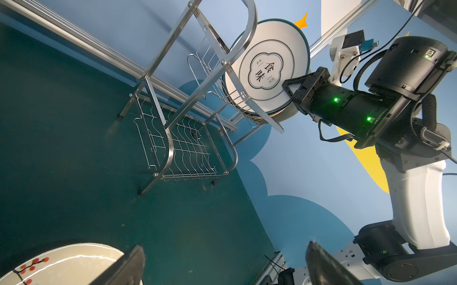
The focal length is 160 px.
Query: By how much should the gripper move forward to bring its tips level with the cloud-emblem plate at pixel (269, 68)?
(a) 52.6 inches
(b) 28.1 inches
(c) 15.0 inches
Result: (c) 15.0 inches
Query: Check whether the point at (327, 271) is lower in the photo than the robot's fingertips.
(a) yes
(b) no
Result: (a) yes
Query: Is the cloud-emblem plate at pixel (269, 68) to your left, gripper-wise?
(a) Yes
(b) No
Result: (b) No
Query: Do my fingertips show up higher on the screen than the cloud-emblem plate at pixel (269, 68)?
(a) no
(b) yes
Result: (a) no
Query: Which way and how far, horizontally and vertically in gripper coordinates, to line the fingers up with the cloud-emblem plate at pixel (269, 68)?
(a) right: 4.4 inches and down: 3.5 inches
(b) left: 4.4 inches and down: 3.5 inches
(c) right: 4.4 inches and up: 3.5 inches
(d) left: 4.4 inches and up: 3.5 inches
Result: (c) right: 4.4 inches and up: 3.5 inches
